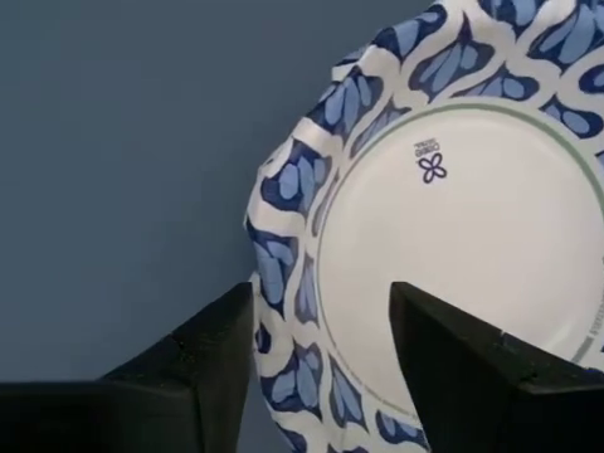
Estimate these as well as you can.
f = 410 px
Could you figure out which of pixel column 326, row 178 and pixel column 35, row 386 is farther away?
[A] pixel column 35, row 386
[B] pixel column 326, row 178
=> B
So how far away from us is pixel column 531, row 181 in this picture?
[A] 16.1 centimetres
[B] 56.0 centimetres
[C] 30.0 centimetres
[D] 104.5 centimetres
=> A
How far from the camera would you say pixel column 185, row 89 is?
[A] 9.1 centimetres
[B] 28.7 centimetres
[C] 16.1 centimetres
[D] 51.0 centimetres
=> C
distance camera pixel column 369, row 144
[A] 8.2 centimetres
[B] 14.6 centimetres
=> B
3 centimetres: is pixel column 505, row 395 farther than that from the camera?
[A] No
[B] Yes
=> B
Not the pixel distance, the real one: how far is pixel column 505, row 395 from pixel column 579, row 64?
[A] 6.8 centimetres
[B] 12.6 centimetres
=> B
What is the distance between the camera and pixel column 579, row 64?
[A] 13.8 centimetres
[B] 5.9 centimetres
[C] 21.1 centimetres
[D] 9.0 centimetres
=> A
